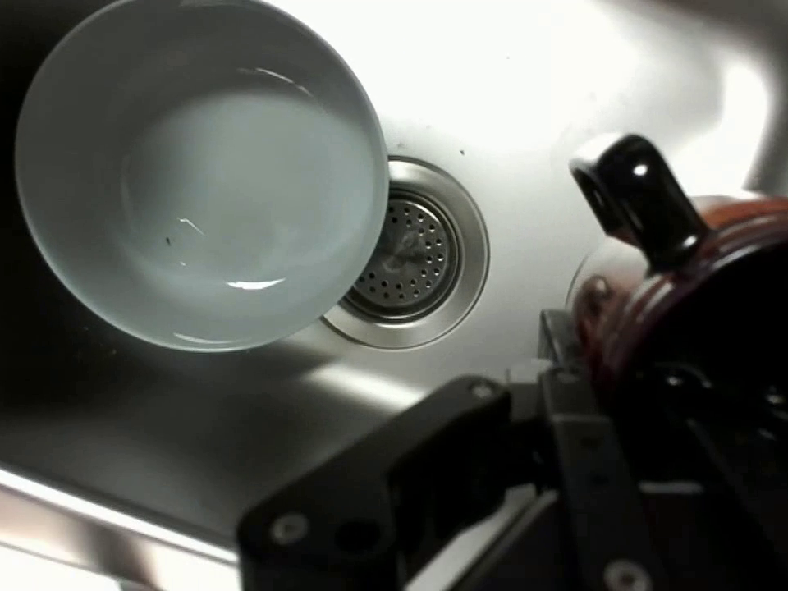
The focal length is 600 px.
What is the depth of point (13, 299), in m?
0.32
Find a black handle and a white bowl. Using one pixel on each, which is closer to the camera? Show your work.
Black handle: at (648, 202), depth ≈ 13.5 cm
White bowl: at (203, 177), depth ≈ 35.7 cm
Compare the depths: 13.5 < 35.7
Closer to the camera: black handle
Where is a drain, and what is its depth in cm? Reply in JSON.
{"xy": [417, 263], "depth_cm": 37.7}
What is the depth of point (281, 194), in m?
0.36
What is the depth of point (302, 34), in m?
0.31
